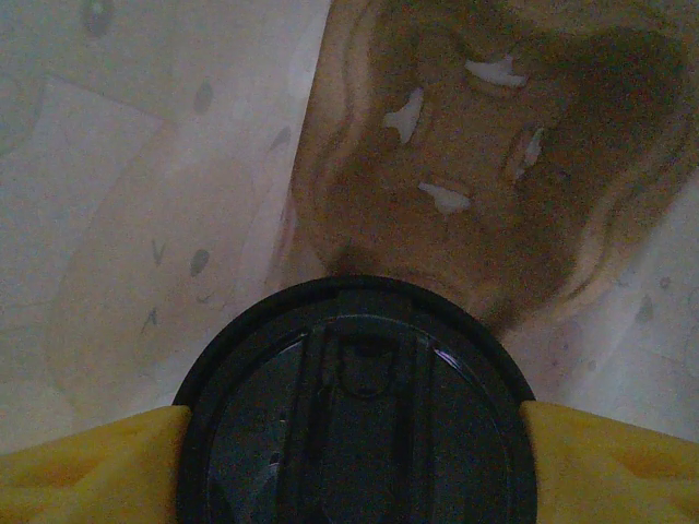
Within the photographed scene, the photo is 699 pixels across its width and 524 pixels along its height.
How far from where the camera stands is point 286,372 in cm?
9.0

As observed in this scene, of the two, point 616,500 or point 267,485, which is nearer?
point 616,500

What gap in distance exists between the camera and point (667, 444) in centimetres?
7.0

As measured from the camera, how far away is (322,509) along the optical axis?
7.7cm

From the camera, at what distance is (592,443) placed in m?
0.07

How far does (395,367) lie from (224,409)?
0.04m

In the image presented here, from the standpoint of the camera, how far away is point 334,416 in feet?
0.27

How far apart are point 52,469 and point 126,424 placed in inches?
0.52

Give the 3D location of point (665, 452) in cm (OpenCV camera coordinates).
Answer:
(5.1, 3.1, 6.9)

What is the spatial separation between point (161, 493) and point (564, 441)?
0.07m

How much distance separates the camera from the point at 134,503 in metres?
0.07

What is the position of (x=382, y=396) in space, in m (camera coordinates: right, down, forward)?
(0.006, 0.026, 0.083)

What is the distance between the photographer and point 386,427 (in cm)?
8.1

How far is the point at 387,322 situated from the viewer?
0.09 metres

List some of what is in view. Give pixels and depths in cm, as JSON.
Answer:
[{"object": "takeout coffee", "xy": [355, 403], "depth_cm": 8.2}]
